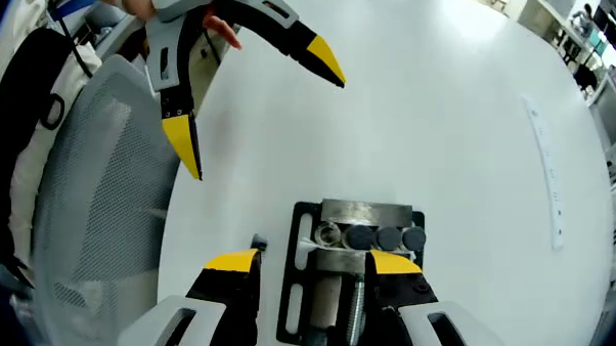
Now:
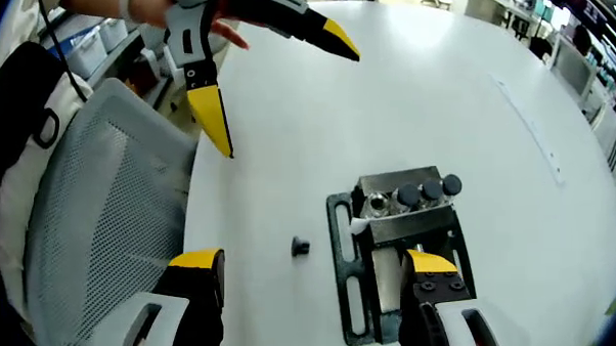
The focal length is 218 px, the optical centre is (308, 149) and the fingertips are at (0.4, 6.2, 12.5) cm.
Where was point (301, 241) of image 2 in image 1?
[260, 240]
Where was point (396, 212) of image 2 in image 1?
[344, 248]
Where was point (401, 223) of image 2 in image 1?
[348, 258]
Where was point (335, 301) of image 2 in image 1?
[277, 299]
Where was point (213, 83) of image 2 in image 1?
[185, 113]
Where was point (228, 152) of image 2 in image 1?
[197, 175]
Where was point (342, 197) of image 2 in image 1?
[311, 206]
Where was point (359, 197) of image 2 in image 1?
[317, 218]
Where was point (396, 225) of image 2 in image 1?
[342, 258]
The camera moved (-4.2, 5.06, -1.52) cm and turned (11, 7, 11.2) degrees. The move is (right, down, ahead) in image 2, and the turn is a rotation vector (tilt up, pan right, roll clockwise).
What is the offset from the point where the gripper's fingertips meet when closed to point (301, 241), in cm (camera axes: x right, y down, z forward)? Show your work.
Match in image 1: (260, 240)
Lens distortion: small
Without the rotation = (260, 240) rotated by (-11, -7, -11.2) degrees = (250, 310)
Parallax in y = 310 - 241 = 69 px
Pixels from centre = 310 - 149 = 161 px
Depth = (focal length × move down - pixels from centre × move ahead) / parallax = (218 × 5.06 - 161 × (-1.52)) / 69 = (1103.08 - (-244.72)) / 69 = 1347.8 / 69 = 19.5 cm
Right of the camera ≈ -0.6 cm
Down from the camera ≈ 8.7 cm
From the fingertips = (right, down, depth) - fingertips = (-0.6, 8.7, 19.5) - (0.4, 6.2, 12.5) = (-1.0, 2.5, 7.0) cm
Between the fingers? no
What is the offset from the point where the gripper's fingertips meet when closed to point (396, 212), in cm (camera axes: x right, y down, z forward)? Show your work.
Match in image 1: (344, 248)
Lens distortion: small
Without the rotation = (344, 248) rotated by (-11, -7, -11.2) degrees = (344, 294)
Parallax in y = 294 - 212 = 82 px
Pixels from centre = 294 - 149 = 145 px
Depth = (focal length × move down - pixels from centre × move ahead) / parallax = (218 × 5.06 - 145 × (-1.52)) / 82 = (1103.08 - (-220.4)) / 82 = 1323.48 / 82 = 16.1 cm
Right of the camera ≈ 7.2 cm
Down from the camera ≈ 5.1 cm
From the fingertips = (right, down, depth) - fingertips = (7.2, 5.1, 16.1) - (0.4, 6.2, 12.5) = (6.8, -1.1, 3.6) cm
Between the fingers? no
